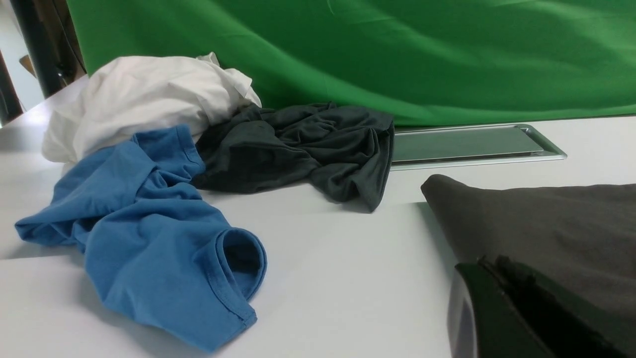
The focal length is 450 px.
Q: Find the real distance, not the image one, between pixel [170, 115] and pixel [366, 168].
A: 24.9 centimeters
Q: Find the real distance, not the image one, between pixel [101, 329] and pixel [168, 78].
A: 31.2 centimeters
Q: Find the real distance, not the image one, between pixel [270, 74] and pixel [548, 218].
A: 42.0 centimeters
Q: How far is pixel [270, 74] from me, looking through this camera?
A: 65.5 centimeters
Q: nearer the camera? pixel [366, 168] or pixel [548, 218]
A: pixel [548, 218]
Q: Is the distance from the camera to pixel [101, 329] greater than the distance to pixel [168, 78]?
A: no
